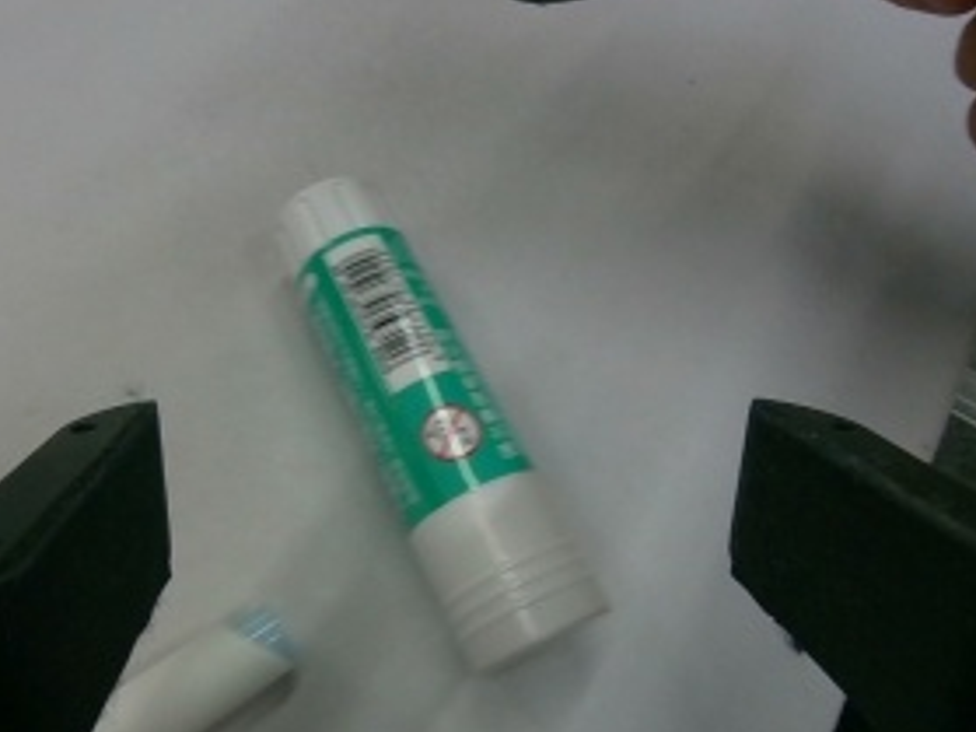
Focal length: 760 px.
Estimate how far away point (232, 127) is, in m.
0.193
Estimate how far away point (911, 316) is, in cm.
19.1
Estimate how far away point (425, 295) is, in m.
0.144
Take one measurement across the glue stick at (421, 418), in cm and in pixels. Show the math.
Actual span ≈ 2.3 cm
Endpoints: (372, 443), (488, 386)
Span in pixels = sqrt((488 - 372)^2 + (443 - 386)^2) = 129 px
